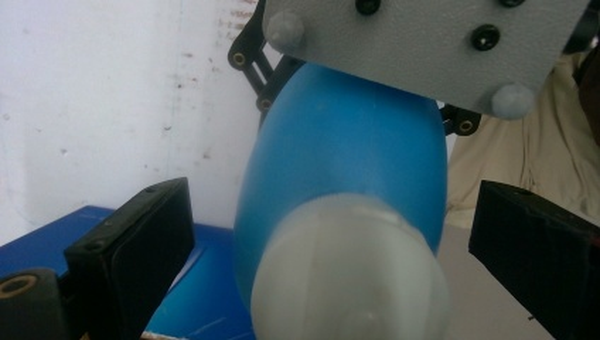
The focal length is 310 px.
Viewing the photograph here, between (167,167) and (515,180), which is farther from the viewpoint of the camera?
(515,180)

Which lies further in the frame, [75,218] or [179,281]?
[75,218]

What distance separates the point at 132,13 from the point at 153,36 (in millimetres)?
28

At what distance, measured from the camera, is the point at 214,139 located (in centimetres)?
33.0

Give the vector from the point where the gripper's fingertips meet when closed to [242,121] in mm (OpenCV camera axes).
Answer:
(-71, -59, 212)

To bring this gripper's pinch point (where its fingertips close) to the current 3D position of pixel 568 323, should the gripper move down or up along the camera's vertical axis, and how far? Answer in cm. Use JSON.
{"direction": "down", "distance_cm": 2.5}

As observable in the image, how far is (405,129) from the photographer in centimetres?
9.1

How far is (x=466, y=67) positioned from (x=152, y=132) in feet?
1.057

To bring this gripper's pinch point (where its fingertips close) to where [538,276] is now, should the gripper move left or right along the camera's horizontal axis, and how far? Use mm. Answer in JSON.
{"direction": "right", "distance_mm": 47}

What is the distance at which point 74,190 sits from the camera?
34.5 cm

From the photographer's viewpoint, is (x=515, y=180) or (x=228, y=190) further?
(x=515, y=180)

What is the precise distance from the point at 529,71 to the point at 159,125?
0.327 metres

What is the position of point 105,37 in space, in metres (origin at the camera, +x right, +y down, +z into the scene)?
(-0.194, -0.132, 0.303)

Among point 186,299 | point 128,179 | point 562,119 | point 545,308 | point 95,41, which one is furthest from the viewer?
point 562,119

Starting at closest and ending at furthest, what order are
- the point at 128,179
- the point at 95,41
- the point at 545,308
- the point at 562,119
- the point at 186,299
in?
the point at 545,308 → the point at 186,299 → the point at 95,41 → the point at 128,179 → the point at 562,119

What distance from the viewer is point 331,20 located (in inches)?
3.02

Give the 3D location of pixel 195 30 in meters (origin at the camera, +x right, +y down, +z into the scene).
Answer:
(-0.103, -0.138, 0.302)

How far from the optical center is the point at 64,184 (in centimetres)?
34.3

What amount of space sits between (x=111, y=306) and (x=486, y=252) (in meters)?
0.097

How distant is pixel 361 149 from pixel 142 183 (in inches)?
12.70

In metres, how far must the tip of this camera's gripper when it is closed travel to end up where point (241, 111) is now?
0.232

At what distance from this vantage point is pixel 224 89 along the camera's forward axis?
31.7 cm

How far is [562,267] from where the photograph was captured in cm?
6.6

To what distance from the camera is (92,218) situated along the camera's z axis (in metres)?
0.319

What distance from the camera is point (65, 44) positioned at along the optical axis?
305 millimetres

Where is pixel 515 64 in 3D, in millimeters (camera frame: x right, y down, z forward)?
(52, -26, 73)
